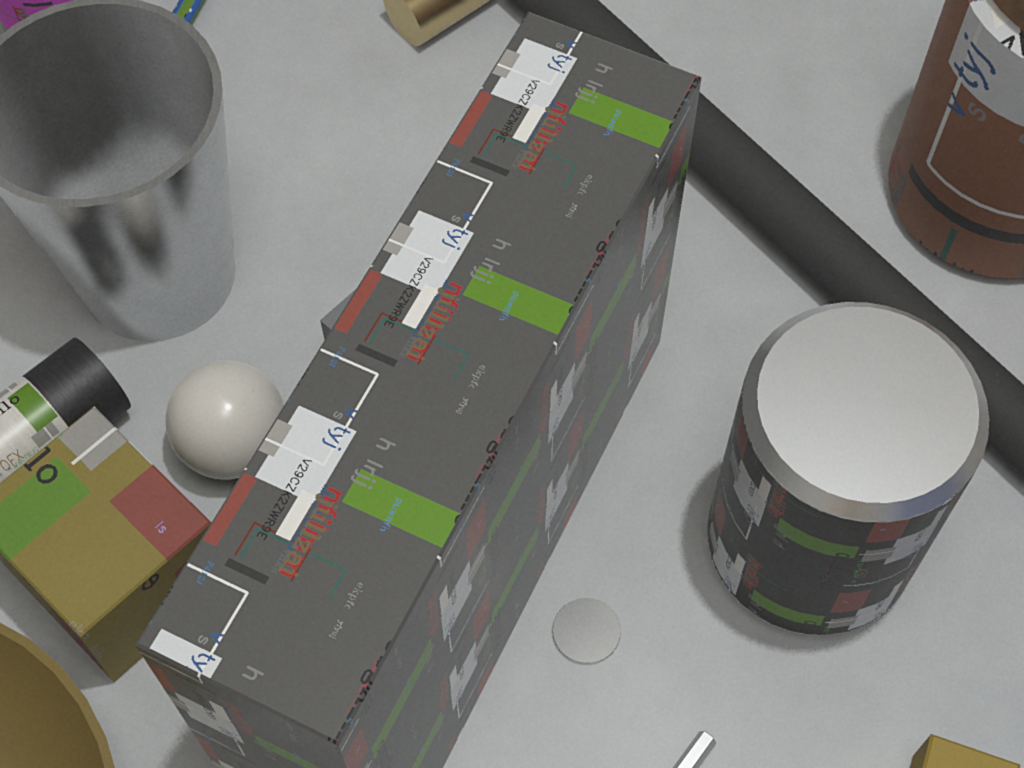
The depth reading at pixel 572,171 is 45.8 cm.
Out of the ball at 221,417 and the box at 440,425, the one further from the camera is the ball.
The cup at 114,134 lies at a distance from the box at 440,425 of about 24.7 cm.
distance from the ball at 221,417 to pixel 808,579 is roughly 20.6 cm
